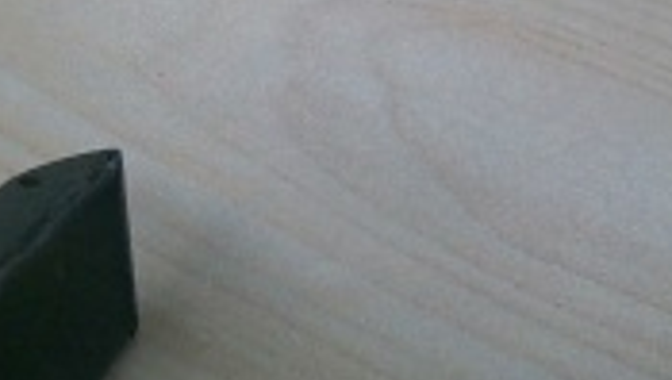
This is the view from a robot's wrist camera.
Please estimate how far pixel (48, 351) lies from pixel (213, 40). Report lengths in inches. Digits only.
2.4
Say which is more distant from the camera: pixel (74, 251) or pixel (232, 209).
pixel (232, 209)
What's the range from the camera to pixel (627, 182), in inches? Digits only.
4.2
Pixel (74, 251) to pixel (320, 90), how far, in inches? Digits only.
1.9
